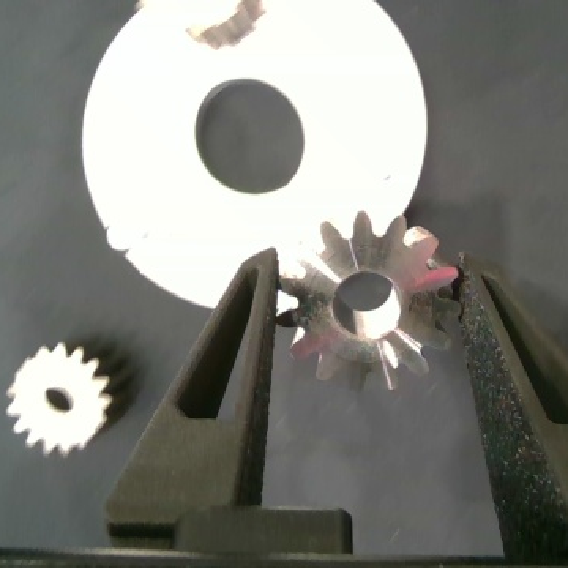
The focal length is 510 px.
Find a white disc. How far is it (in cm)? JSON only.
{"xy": [325, 49], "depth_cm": 19.4}
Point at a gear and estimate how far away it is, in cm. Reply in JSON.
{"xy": [59, 407], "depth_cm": 20.6}
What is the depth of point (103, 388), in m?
0.205
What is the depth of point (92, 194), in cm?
21.8
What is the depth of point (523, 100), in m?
0.198
